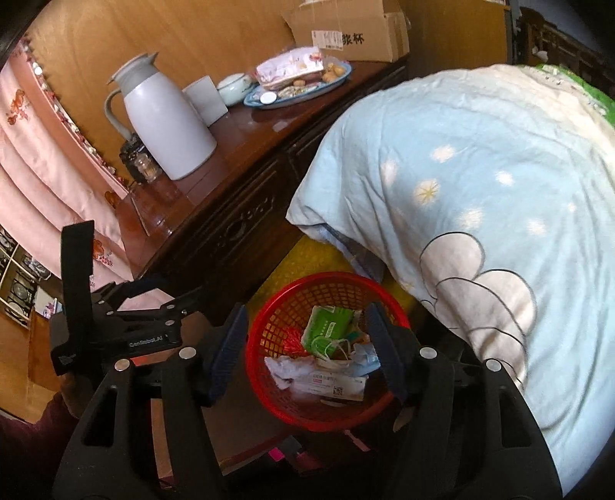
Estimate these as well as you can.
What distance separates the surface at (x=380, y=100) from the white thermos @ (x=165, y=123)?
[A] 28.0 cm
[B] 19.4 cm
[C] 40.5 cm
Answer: C
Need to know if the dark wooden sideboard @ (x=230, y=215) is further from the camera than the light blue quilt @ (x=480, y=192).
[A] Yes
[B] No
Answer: A
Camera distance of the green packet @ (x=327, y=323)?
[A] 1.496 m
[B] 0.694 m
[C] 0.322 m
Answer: C
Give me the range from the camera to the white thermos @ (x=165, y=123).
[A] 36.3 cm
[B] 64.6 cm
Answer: A
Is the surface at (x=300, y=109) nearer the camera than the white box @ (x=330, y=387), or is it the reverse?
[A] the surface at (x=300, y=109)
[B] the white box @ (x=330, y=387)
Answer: B
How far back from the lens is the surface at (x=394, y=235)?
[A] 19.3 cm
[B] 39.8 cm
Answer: A
